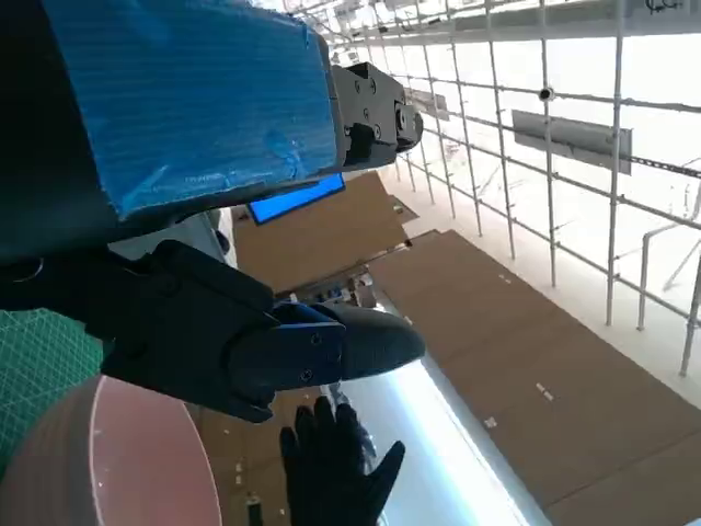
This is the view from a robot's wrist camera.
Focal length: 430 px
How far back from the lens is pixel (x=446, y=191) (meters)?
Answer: Around 4.979 m.
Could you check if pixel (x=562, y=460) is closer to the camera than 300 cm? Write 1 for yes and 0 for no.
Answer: 1
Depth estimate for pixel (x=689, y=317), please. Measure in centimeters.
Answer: Around 262.6 cm.
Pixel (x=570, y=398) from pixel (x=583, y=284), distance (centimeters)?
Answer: Around 141.8 cm.
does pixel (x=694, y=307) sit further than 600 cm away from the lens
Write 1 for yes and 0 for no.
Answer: 0
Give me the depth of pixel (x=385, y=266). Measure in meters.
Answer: Around 3.567 m.
